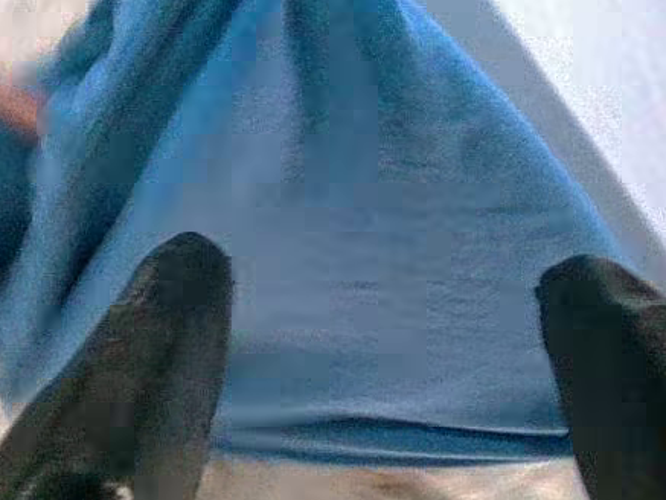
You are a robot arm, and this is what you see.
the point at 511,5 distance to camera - 0.302 metres
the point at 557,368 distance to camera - 0.097 metres
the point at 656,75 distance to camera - 0.410 metres
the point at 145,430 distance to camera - 0.060 metres
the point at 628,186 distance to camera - 0.304 metres
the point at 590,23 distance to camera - 0.370 metres
